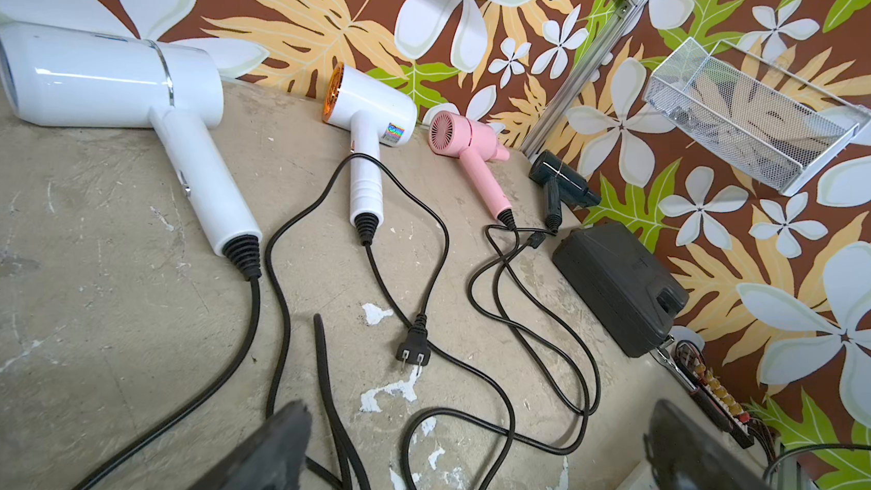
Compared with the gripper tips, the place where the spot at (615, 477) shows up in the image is lower.
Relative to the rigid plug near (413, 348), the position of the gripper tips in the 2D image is lower.
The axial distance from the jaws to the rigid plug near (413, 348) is 0.155 m.
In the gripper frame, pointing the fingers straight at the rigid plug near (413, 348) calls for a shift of 0.059 m left and 0.130 m down.
